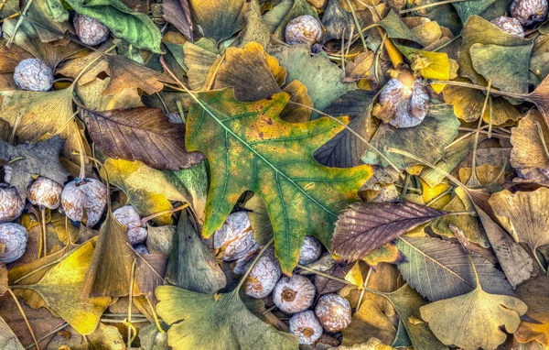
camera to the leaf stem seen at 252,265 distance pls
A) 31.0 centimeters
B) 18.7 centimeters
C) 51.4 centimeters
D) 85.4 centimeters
A)
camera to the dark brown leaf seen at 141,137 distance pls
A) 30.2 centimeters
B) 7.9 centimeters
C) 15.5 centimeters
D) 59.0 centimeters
A)
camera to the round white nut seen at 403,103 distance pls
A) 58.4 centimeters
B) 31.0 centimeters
B)
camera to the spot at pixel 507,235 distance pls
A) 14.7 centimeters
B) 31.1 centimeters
B)
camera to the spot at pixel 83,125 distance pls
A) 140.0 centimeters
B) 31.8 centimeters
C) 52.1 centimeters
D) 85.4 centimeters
B)
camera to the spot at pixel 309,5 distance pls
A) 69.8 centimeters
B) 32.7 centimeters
B)
